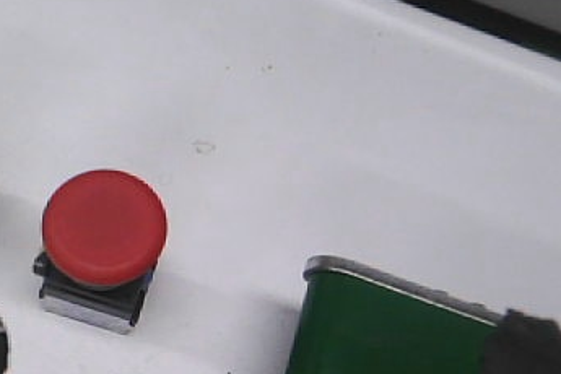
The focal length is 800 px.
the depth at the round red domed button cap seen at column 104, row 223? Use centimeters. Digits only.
24.7

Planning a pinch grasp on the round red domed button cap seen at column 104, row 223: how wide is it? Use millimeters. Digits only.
38

